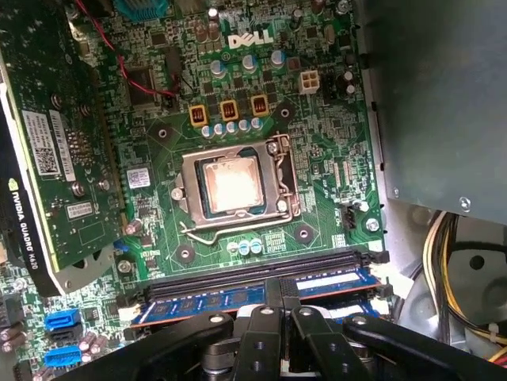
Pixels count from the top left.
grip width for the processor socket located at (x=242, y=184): 51 millimetres
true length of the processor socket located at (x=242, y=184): 73 millimetres
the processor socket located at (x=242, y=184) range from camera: 188 millimetres
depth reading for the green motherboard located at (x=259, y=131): 189 millimetres
